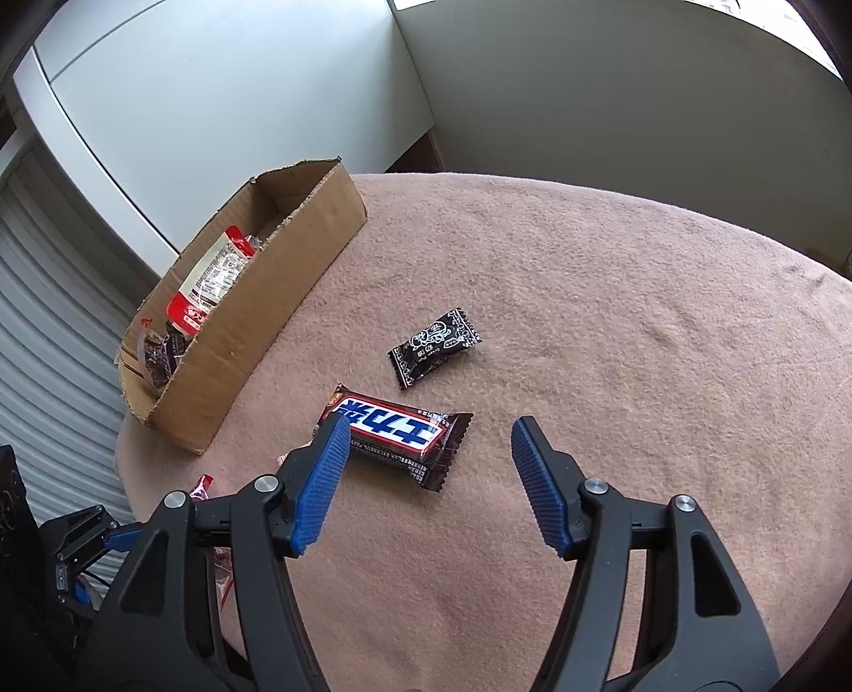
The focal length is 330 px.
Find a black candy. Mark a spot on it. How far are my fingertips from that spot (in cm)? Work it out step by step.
Where the fingertips would meet: pixel (430, 425), depth ≈ 12.9 cm
Black candy: pixel (435, 346), depth ≈ 17.5 cm
Ahead = object depth − fingertip depth = 17.5 − 12.9 = 4.6 cm
Right of the fingertips ≈ 0.3 cm
Down from the fingertips ≈ -3.0 cm
Distance = √(ahead² + right² + down²) = √(4.6² + 0.3² + (-3.0)²) = 5.5 cm
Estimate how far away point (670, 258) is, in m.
0.166
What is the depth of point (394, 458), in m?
0.143
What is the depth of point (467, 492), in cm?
13.8
